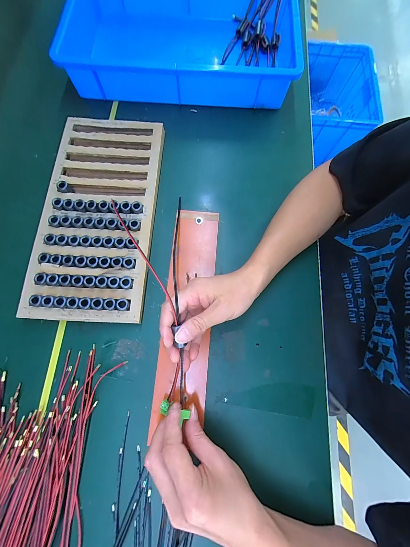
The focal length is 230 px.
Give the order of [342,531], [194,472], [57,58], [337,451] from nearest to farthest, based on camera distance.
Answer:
[194,472] < [342,531] < [57,58] < [337,451]

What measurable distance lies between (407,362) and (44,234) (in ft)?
1.62

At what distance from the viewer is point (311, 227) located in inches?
13.38

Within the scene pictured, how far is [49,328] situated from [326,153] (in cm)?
113.1

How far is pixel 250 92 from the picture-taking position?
0.42 metres

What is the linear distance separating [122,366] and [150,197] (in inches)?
10.43

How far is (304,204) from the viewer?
337mm

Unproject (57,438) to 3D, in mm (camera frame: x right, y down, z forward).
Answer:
(-191, 213, 300)

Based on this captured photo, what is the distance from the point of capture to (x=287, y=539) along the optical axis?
23.6cm

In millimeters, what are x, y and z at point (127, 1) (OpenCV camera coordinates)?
(-155, -545, 464)

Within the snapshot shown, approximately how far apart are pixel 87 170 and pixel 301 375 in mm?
473

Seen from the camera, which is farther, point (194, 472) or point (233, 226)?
point (233, 226)

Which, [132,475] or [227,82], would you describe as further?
[227,82]

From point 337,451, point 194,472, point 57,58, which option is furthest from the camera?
point 337,451

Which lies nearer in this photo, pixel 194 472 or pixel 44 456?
pixel 194 472

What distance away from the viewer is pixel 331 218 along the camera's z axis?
346 millimetres

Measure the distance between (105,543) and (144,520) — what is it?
0.159ft

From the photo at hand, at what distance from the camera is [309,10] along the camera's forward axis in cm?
152.9

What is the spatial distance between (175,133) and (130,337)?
1.239 ft

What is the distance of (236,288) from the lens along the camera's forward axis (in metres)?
0.29

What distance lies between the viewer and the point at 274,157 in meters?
0.44

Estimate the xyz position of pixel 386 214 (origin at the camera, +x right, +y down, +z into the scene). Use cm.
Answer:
(22.2, -7.2, 28.3)

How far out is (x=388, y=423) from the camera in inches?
11.07
